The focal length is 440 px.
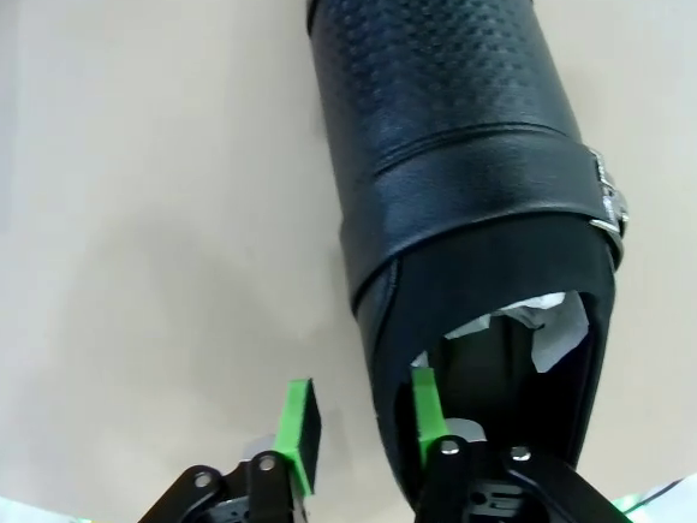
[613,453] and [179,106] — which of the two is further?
[613,453]

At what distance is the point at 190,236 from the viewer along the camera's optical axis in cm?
18.2

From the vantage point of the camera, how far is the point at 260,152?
17.3cm

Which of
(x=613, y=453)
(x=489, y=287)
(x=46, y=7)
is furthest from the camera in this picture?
(x=613, y=453)

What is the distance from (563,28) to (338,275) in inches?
5.88

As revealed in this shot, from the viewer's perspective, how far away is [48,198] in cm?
17.8

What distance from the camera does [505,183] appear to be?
9.2 cm

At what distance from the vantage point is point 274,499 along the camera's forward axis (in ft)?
0.28

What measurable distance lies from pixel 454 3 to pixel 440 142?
4.7cm

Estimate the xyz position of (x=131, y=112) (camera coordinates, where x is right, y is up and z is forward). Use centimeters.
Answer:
(-9.5, 6.6, 16.8)

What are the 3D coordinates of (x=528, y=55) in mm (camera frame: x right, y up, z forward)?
(49, 57, 105)

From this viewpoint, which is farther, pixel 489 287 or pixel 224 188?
pixel 224 188

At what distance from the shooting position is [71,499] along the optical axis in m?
0.23

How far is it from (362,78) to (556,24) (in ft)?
0.36

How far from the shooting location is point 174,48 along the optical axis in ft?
0.53

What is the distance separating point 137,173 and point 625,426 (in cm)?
29.1

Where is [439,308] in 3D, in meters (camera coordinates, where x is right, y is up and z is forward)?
(0.019, -0.010, 0.092)

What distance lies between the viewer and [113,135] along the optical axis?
171mm

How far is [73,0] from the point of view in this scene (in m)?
0.15

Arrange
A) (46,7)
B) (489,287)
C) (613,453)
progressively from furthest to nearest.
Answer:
(613,453) > (46,7) > (489,287)

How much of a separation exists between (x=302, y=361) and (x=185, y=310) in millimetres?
59

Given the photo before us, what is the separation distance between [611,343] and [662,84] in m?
0.13
